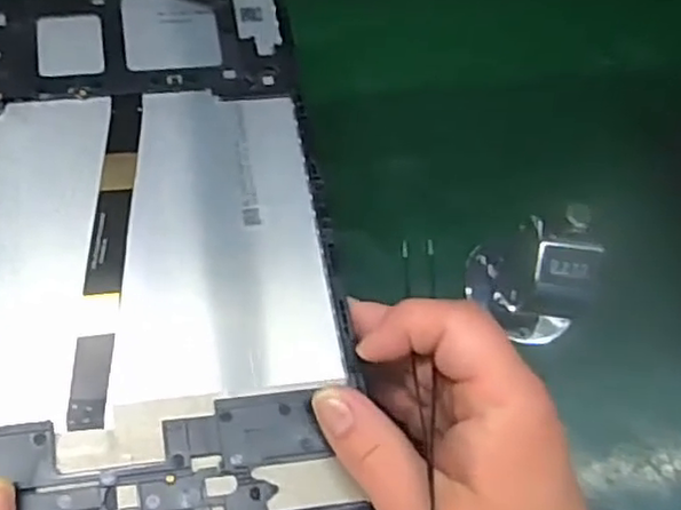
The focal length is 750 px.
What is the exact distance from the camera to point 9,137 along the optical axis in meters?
0.30

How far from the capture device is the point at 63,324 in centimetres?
26.8

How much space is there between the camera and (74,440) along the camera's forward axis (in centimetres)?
25.3

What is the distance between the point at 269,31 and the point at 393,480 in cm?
20.5

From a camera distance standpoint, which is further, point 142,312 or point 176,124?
point 176,124

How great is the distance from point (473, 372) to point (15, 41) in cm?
23.7

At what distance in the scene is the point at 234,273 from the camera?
29.5 centimetres

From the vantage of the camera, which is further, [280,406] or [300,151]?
[300,151]

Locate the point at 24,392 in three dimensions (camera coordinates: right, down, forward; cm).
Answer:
(-11.5, 5.0, 25.7)

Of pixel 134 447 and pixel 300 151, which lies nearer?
pixel 134 447

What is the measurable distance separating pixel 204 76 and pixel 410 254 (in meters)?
0.13

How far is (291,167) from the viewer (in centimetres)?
31.5

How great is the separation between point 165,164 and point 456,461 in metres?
0.16

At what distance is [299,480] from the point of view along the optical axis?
0.27m

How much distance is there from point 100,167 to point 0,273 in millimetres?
59

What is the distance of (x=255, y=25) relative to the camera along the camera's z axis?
34.2 centimetres

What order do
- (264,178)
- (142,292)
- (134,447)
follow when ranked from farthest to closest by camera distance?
(264,178) > (142,292) > (134,447)

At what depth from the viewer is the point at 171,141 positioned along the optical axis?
0.31 meters

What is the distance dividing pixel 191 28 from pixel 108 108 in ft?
0.19

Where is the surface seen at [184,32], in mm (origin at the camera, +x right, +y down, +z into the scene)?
(-71, -101, 335)

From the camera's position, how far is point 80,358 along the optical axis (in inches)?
10.42

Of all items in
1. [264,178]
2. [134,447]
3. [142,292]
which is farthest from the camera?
[264,178]

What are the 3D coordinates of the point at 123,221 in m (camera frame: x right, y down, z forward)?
(-0.087, -0.014, 0.291)
